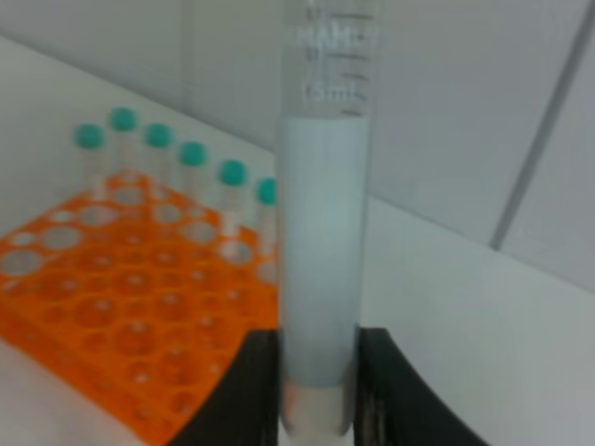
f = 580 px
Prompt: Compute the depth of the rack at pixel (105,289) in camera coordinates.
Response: 395 millimeters.

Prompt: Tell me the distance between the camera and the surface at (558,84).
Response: 421 millimeters from the camera.

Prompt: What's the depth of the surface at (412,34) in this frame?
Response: The depth is 453 millimeters.

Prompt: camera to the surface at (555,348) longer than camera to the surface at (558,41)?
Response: Yes.

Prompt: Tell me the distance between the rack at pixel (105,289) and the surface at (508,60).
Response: Just about 328 millimeters.

